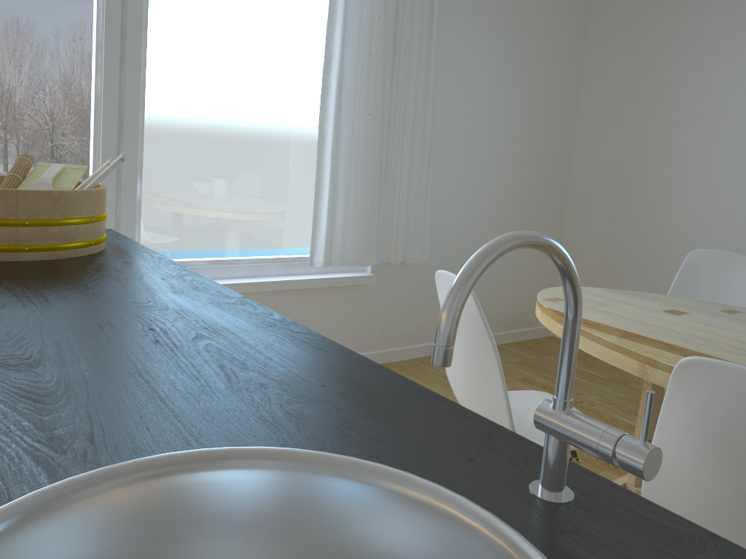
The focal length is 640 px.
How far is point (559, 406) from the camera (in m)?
0.398
